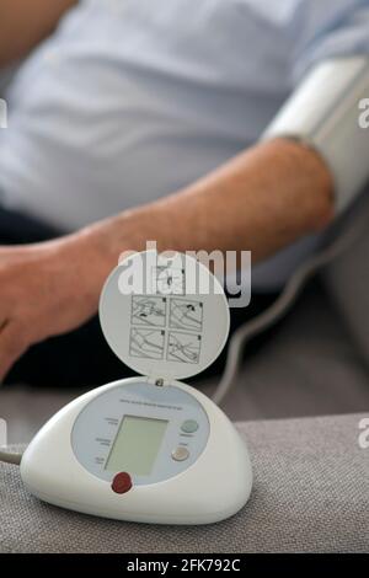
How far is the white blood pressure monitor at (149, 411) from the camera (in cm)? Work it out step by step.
Opposite edges: (139, 252), (140, 523)
True size ≈ 15.0 cm
Apparent size = √((140 - 139)² + (523 - 252)²) = 271 px
Focal length ≈ 1390 px
Depth = focal length × true size / apparent size = 1390 × 15.0 / 271 = 76.9 cm
